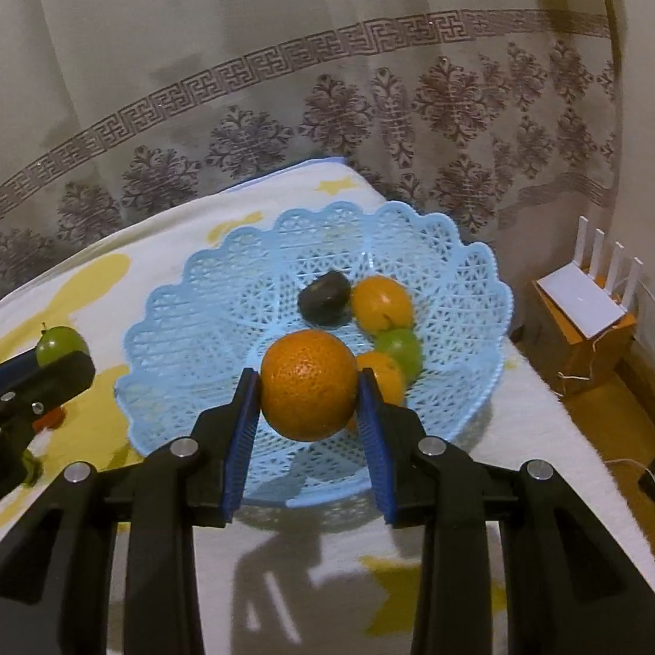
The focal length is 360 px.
Which sits further from the lens, the orange near x=307, y=371 or the light blue basket near x=209, y=326?
(A) the orange
(B) the light blue basket
=> (B) the light blue basket
Nearer to camera: the green fruit near x=398, y=343, or the dark round fruit near x=323, y=300?
(A) the green fruit
(B) the dark round fruit
=> (A) the green fruit
Find the true width of the orange near x=307, y=371.
(A) 1.7 cm
(B) 3.0 cm
=> (B) 3.0 cm
How far apart, point to point, are the orange near x=307, y=371 and the green fruit near x=398, y=343?
(A) 2.0 cm
(B) 4.2 cm
(C) 9.0 cm
=> (C) 9.0 cm
